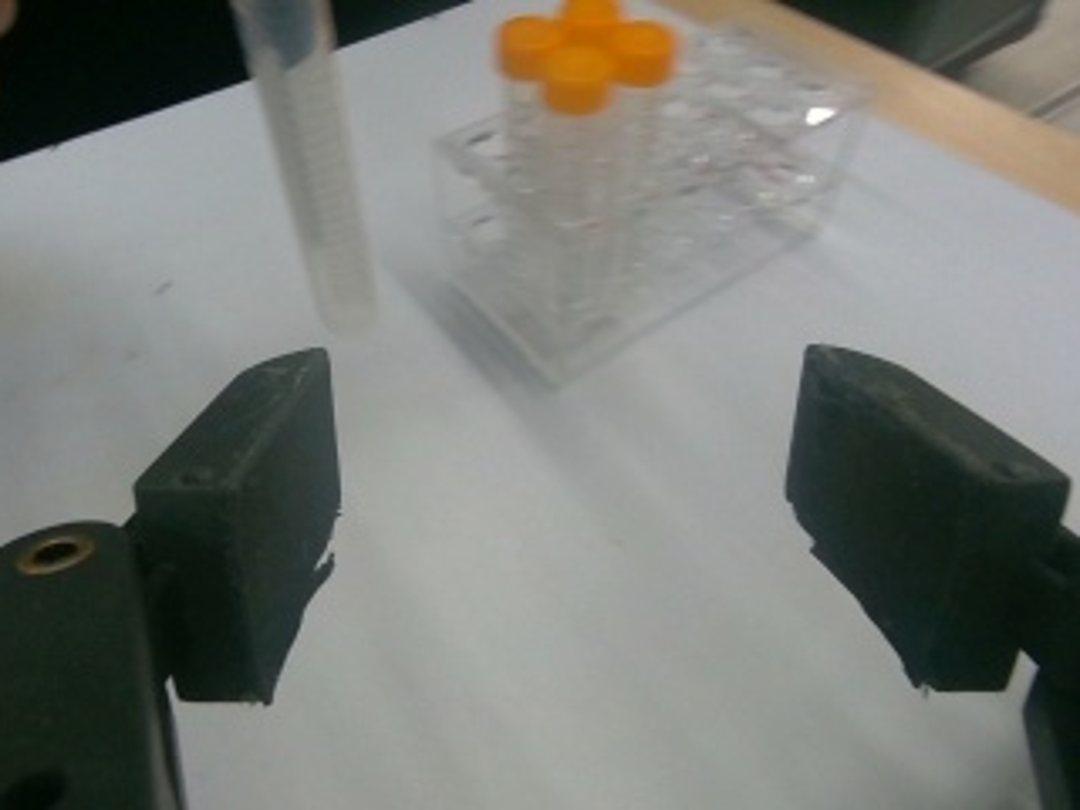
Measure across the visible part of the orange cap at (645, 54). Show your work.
True size ≈ 1.7 cm
Edges: (615, 54), (673, 54)
Size in the image = 673 - 615 = 58 px
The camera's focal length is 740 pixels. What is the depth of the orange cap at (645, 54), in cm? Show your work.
Depth = focal length · true size / size in the image = 740 · 1.7 / 58 = 21.7 cm
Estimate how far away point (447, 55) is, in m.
0.459
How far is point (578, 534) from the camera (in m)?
0.252
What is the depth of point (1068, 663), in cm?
6.8
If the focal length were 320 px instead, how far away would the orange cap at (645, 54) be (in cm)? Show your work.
Depth = focal length · true size / size in the image = 320 · 1.7 / 58 = 9.4 cm
